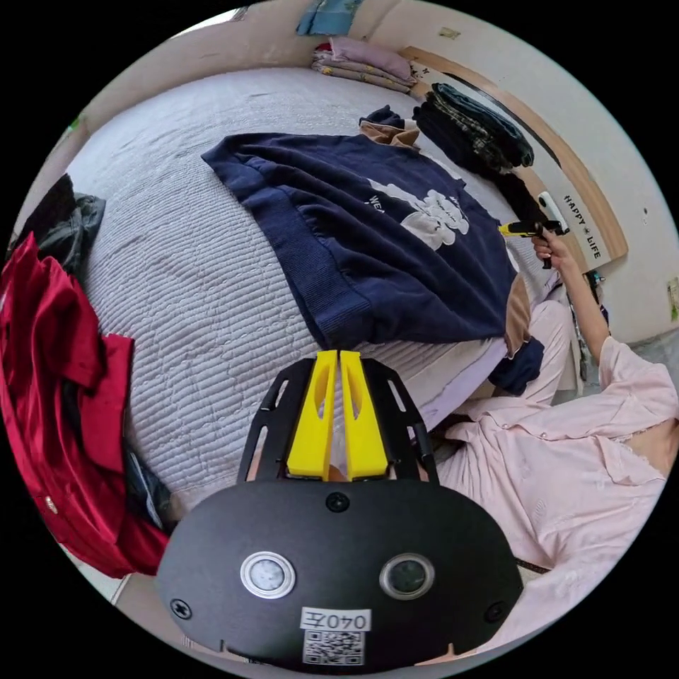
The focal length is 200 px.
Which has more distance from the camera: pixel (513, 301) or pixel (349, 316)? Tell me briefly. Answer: pixel (513, 301)
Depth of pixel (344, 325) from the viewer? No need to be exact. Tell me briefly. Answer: Maybe 194 mm.
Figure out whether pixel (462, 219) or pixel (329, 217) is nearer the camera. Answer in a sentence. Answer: Pixel (329, 217) is the nearer one.
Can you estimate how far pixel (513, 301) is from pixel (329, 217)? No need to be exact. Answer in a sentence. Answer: The distance is about 429 mm.
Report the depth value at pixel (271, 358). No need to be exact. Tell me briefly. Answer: 193 mm, roughly.
